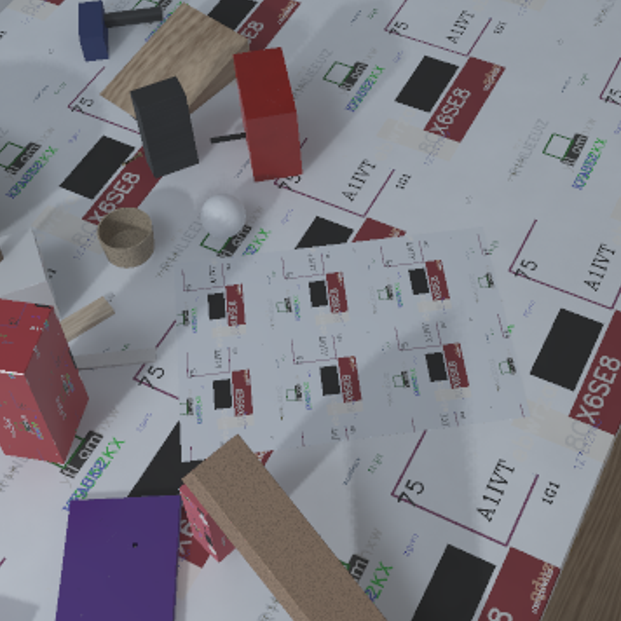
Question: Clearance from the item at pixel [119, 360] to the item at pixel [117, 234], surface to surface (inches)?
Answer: 4 inches

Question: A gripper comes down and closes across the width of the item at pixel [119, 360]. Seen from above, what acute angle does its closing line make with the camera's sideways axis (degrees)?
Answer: 90 degrees

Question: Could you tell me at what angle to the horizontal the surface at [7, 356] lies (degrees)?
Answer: 0 degrees

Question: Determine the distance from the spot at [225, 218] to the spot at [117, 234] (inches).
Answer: 5 inches

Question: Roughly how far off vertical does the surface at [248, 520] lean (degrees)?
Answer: 63 degrees

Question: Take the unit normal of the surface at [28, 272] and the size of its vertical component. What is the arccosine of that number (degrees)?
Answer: 0 degrees

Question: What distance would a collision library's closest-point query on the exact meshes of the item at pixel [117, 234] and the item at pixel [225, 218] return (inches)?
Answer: 2 inches

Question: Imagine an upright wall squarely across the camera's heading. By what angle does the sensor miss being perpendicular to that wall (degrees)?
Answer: 35 degrees

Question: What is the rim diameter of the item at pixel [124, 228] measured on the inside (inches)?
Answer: 2 inches

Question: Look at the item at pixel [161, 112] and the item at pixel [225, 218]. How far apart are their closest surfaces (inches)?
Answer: 3 inches

